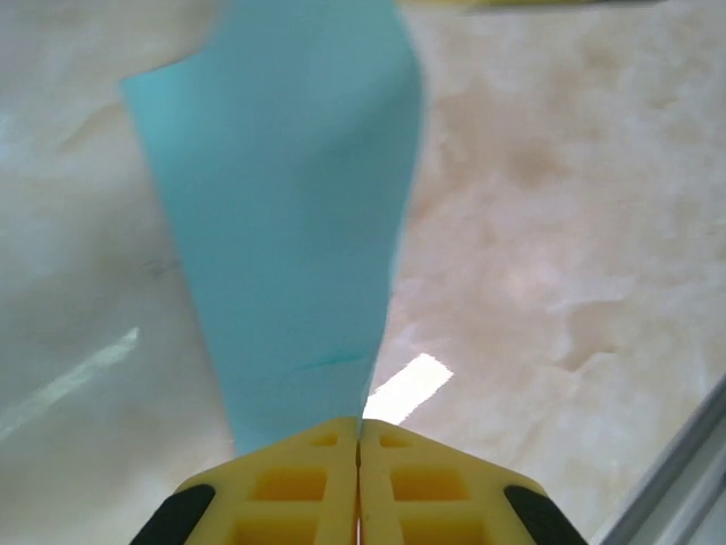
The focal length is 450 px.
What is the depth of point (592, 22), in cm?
20.9
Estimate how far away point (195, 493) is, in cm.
6.1
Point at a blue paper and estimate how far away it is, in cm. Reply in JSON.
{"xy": [278, 135], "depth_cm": 15.2}
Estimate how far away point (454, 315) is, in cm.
17.5
